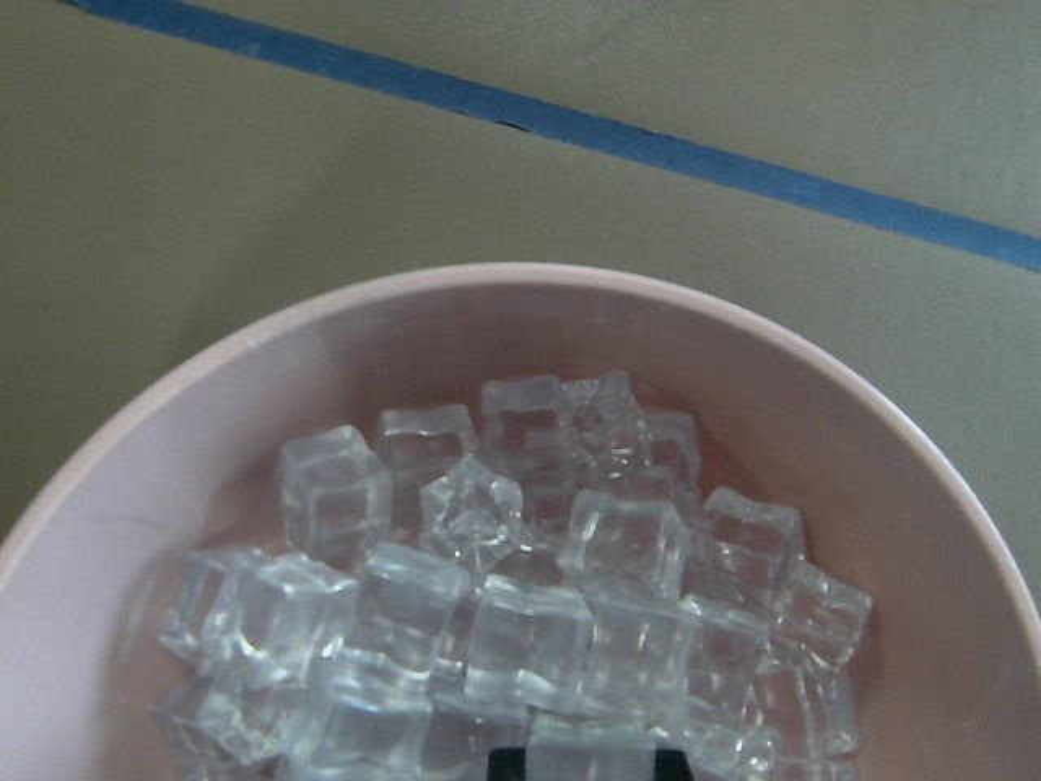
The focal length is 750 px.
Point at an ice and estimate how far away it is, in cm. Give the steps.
Position in the image: (529, 635)
Endpoints: (470, 634), (586, 655)
Span in the image = sqrt((586 - 470)**2 + (655 - 634)**2) = 118 px
Actual span ~ 2.6 cm
Depth = focal length * actual span / span in the image = 750 * 2.6 / 118 = 16.5 cm
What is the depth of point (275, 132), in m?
0.22
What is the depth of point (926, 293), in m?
0.23
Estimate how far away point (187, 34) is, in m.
0.21
